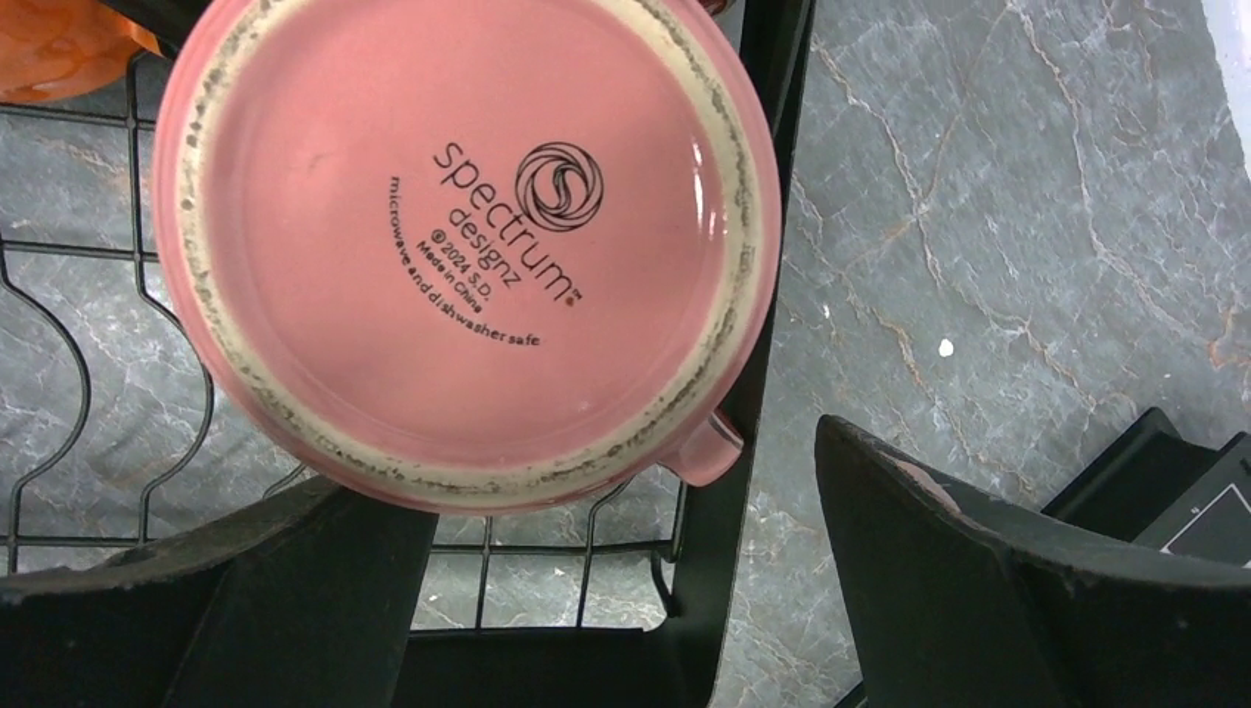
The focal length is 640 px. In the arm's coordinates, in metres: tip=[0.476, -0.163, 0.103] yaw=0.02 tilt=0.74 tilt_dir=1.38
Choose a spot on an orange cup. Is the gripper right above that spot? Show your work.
Orange cup: pixel (71, 43)
Going straight down, the gripper lands at: (584, 367)
Gap right in the image ≈ -0.127 m
Gap up in the image ≈ 0.094 m
Image right, in the arm's axes = (cos(yaw), sin(yaw)) = (cos(0.02), sin(0.02)) = (1.000, 0.020)
Image up, in the arm's axes = (-sin(yaw), cos(yaw)) = (-0.020, 1.000)
Move = gap right × image right + gap up × image up = -0.127 × (1.000, 0.020) + 0.094 × (-0.020, 1.000) = (-0.129, 0.091) m
Target = tip + move = (0.476, -0.163) + (-0.129, 0.091) = (0.347, -0.072) m
Distance to move = √((-0.129)² + 0.091²) = 0.158 m
Lined up (within 0.02 m)? 0.158 ≥ 0.02, so no
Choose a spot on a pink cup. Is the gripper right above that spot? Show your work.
Pink cup: pixel (466, 205)
Going straight down, the gripper lands at: (584, 367)
Gap right in the image ≈ -0.030 m
Gap up in the image ≈ 0.050 m
Image right, in the arm's axes = (cos(yaw), sin(yaw)) = (cos(0.02), sin(0.02)) = (1.000, 0.020)
Image up, in the arm's axes = (-sin(yaw), cos(yaw)) = (-0.020, 1.000)
Move = gap right × image right + gap up × image up = -0.030 × (1.000, 0.020) + 0.050 × (-0.020, 1.000) = (-0.031, 0.049) m
Target = tip + move = (0.476, -0.163) + (-0.031, 0.049) = (0.445, -0.114) m
Distance to move = √((-0.031)² + 0.049²) = 0.058 m
Lined up (within 0.02 m)? 0.058 ≥ 0.02, so no
